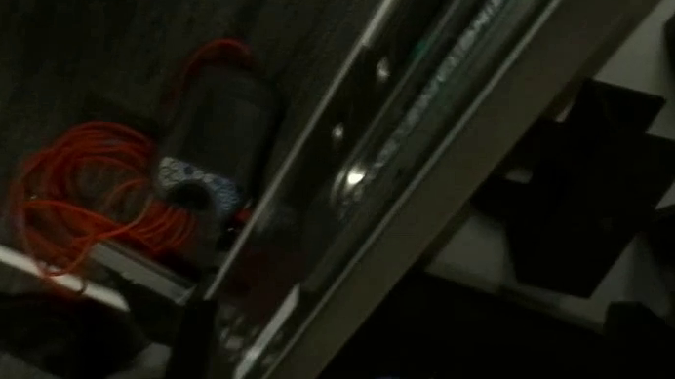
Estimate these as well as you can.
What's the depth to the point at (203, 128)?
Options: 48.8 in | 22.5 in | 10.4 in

48.8 in

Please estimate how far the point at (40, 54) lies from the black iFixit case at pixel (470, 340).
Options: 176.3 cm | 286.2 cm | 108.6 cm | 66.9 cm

108.6 cm

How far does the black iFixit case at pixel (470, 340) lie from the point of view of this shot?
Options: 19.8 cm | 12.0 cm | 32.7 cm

32.7 cm

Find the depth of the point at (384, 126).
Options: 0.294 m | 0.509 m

0.294 m

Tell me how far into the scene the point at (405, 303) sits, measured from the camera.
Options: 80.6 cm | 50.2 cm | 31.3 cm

31.3 cm

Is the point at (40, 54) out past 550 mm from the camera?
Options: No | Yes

Yes

